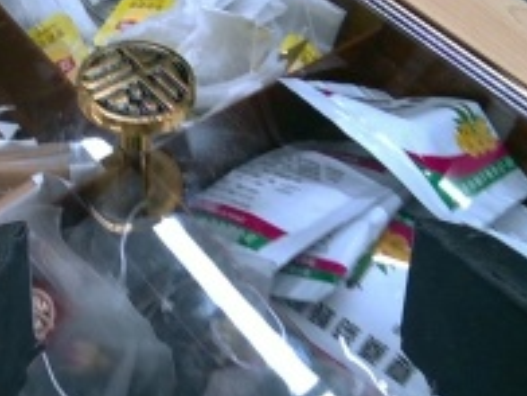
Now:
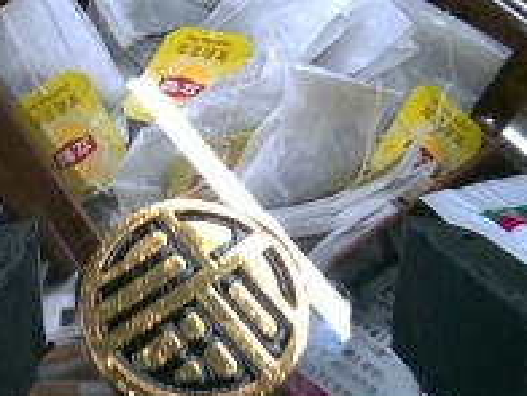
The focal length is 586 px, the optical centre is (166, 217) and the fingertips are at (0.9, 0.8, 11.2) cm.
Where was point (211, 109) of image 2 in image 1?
[149, 29]
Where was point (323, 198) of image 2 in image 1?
[221, 82]
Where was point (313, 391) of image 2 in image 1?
[215, 204]
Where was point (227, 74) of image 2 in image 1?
[160, 12]
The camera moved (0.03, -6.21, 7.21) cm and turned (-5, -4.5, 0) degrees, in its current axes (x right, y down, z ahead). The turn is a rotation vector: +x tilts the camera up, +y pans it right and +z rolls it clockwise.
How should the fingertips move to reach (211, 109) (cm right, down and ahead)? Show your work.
In image 1: (149, 29)
Lens distortion: small
With the camera's turn undone = (149, 29) rotated by (5, 4.5, 0) degrees = (195, -29)
Disparity in y = -29 - 109 = -138 px
Pixels from centre = -29 - 217 = -246 px
Depth = (focal length × move down - pixels from centre × move ahead) / disparity = (586 × (-6.21) - (-246) × 7.21) / (-138) = (-3639.06 - (-1773.66)) / (-138) = -1865.4 / (-138) = 13.5 cm
Right of the camera = (x - centre x) × depth / focal length = (211 - 166) × 13.5 / 586 = 1.0 cm
Down from the camera = (y - centre y) × depth / focal length = (109 - 217) × 13.5 / 586 = -2.5 cm
From the fingertips = (right, down, depth) - fingertips = (1.0, -2.5, 13.5) - (0.9, 0.8, 11.2) = (0.1, -3.3, 2.3) cm
Is that point where the fingertips would close? no
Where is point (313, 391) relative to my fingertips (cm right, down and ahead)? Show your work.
In image 1: (215, 204)
Lens distortion: small
With the camera's turn undone = (215, 204) rotated by (5, 4.5, 0) degrees = (262, 152)
Disparity in y = 152 - 391 = -239 px
Pixels from centre = 152 - 217 = -65 px
Depth = (focal length × move down - pixels from centre × move ahead) / disparity = (586 × (-6.21) - (-65) × 7.21) / (-239) = (-3639.06 - (-468.65)) / (-239) = -3170.41 / (-239) = 13.3 cm
Right of the camera = (x - centre x) × depth / focal length = (313 - 166) × 13.3 / 586 = 3.3 cm
Down from the camera = (y - centre y) × depth / focal length = (391 - 217) × 13.3 / 586 = 3.9 cm
From the fingertips = (right, down, depth) - fingertips = (3.3, 3.9, 13.3) - (0.9, 0.8, 11.2) = (2.4, 3.1, 2.1) cm
Is that point where the fingertips would close? no
